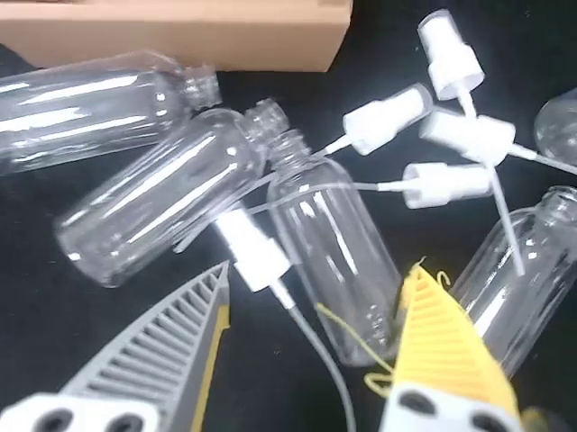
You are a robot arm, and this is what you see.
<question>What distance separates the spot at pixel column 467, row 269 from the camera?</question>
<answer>Approximately 0.22 meters.</answer>
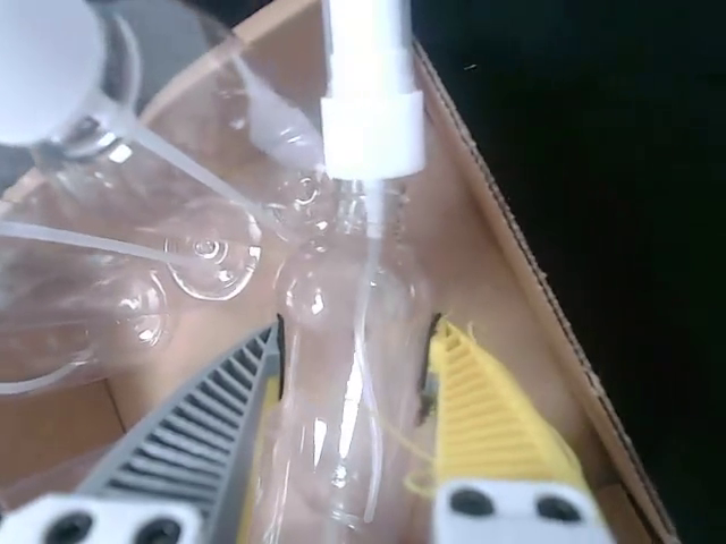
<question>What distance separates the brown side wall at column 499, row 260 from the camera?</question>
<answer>Approximately 0.16 meters.</answer>
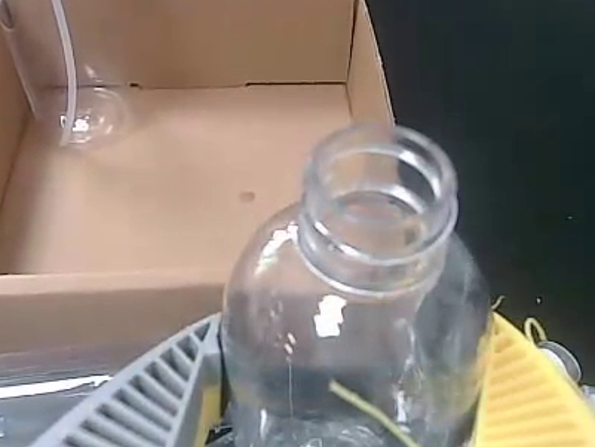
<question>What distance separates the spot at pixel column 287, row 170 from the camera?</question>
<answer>Approximately 0.30 meters.</answer>
